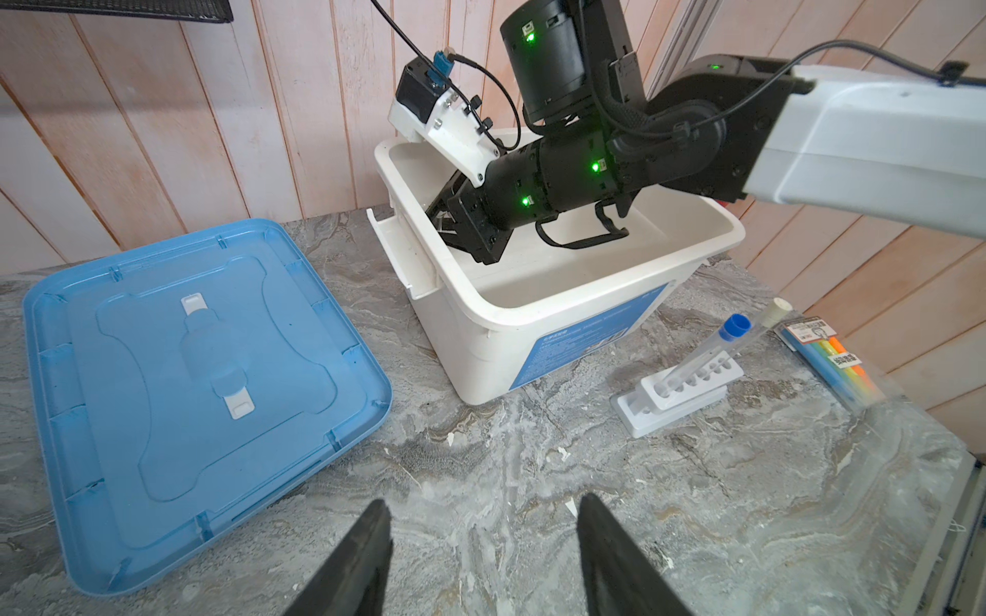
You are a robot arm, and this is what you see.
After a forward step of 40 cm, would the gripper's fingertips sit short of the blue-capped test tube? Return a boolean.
False
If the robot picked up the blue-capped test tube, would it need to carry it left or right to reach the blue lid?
Left
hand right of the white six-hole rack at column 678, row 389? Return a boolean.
False
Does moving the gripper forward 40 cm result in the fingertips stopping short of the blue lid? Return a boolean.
False
